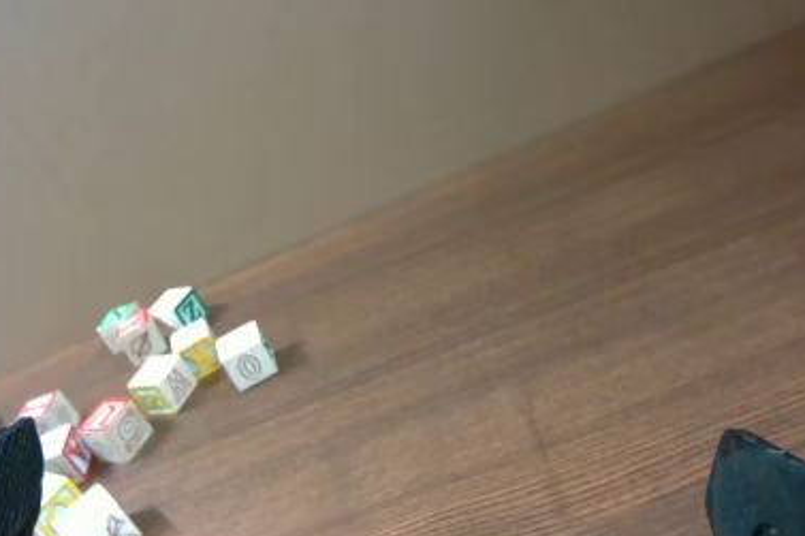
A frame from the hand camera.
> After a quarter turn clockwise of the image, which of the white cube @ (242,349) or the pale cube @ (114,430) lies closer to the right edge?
the white cube
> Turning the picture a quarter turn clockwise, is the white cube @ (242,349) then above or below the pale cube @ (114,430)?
below
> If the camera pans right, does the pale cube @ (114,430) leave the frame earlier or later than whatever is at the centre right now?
earlier
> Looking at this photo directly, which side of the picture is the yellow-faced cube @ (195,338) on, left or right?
left
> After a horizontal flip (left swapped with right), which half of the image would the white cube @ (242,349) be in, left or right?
right
